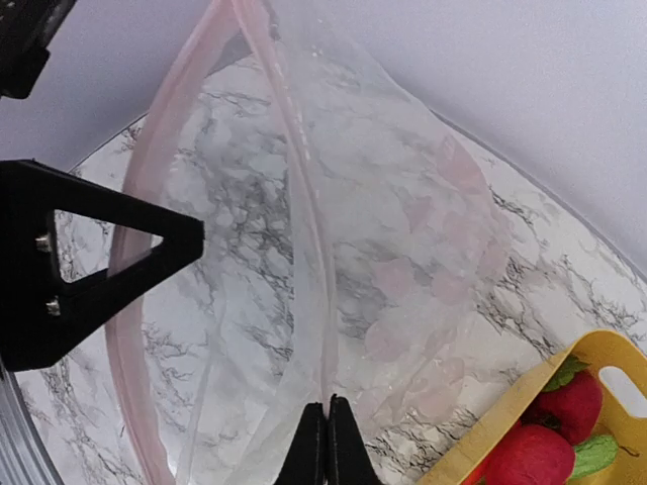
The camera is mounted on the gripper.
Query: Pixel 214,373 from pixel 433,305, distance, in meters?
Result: 0.236 m
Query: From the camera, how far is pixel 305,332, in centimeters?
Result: 34.4 cm
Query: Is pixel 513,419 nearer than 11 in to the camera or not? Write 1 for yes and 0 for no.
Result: 1
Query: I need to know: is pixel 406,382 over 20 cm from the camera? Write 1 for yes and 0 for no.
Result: 1
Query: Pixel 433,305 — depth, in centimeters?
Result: 34.8 cm
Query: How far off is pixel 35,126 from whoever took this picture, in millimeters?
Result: 444 mm
